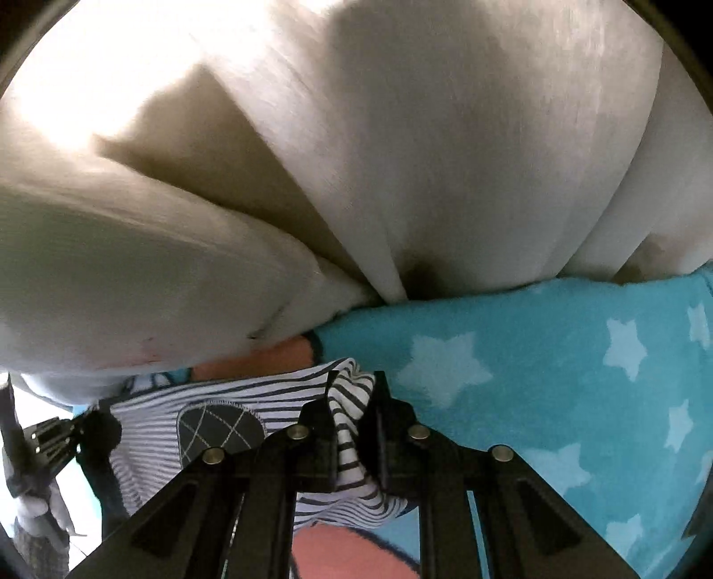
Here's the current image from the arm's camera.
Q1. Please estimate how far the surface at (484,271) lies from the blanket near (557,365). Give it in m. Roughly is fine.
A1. ~0.09 metres.

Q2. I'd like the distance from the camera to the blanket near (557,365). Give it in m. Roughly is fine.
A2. ~0.15 metres.

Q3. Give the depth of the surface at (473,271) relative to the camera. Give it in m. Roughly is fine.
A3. ~0.15 metres.

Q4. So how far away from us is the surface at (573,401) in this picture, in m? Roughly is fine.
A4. ~0.13 metres.

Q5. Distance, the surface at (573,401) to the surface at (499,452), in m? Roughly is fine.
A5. ~0.13 metres.

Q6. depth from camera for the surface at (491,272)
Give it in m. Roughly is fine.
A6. ~0.15 metres.

